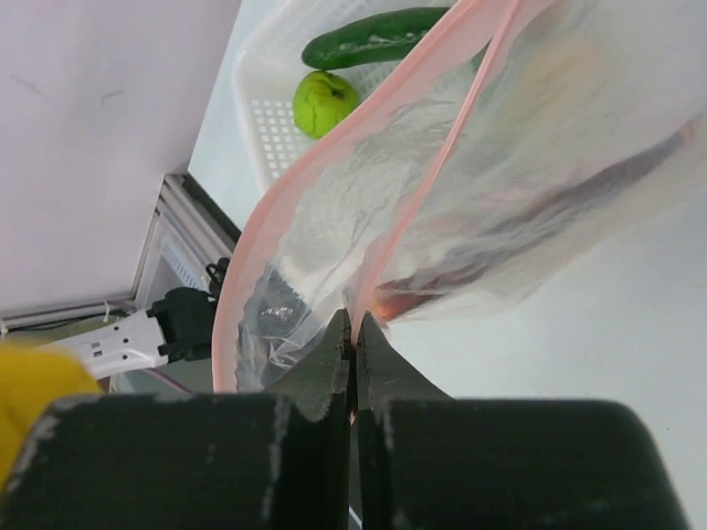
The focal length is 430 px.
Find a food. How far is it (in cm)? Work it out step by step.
Location: (325, 98)
Edges: (296, 125), (342, 79)
Size in pixels = sqrt((342 - 296)^2 + (125 - 79)^2) = 65 px
Physical size ≈ 6.7 cm
Distance = focal length * physical size / size in pixels = 430 * 6.7 / 65 = 44.3 cm
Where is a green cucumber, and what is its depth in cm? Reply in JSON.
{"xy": [381, 38], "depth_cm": 39.5}
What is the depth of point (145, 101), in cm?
65.7
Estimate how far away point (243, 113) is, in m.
0.45
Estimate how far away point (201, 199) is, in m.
0.72
